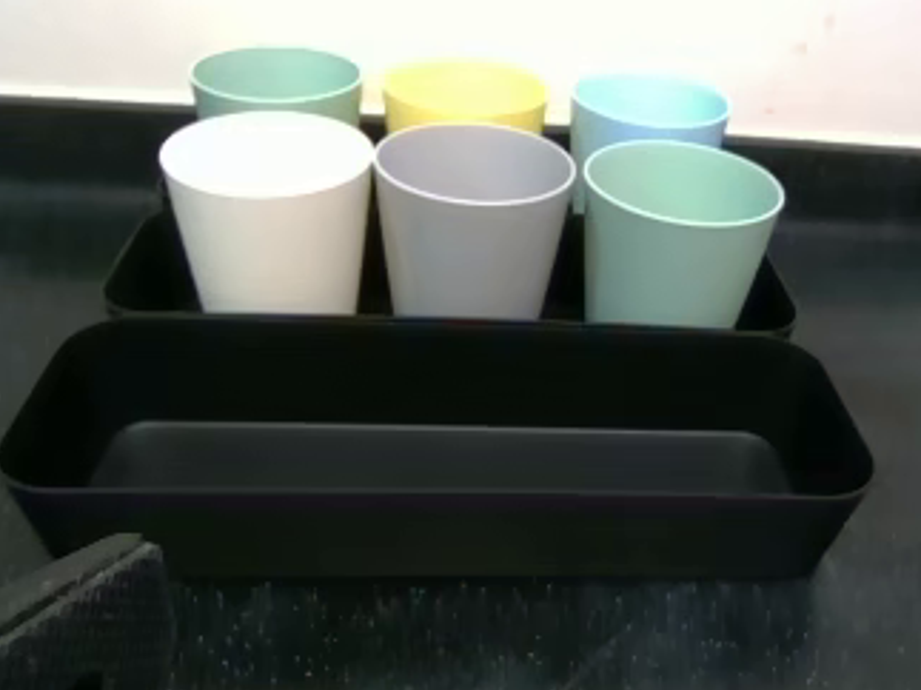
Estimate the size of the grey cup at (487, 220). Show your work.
True size ≈ 6.6 cm
Endpoints: (380, 220), (563, 220)
Size in the image = 563 - 380 = 183 px
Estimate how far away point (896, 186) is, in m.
0.509
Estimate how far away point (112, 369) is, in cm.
31.3
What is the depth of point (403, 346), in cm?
32.7
